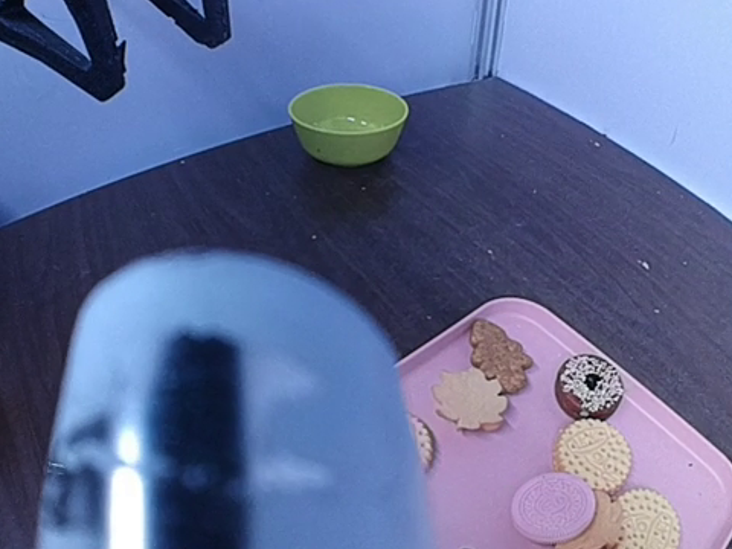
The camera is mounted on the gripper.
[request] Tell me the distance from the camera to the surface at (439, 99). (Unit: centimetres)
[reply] 62 cm.
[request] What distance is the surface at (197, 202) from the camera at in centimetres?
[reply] 44 cm.
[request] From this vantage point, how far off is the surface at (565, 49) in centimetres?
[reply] 61 cm.
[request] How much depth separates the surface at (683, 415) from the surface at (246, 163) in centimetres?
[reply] 20 cm.
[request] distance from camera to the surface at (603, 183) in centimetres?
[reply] 49 cm.
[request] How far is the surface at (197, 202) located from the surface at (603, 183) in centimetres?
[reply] 40 cm.
